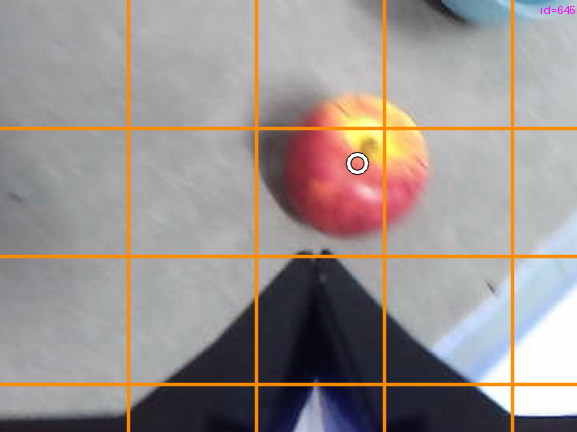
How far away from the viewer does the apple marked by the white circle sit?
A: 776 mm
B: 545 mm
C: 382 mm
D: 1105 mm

C: 382 mm

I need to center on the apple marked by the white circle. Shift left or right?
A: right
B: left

A: right

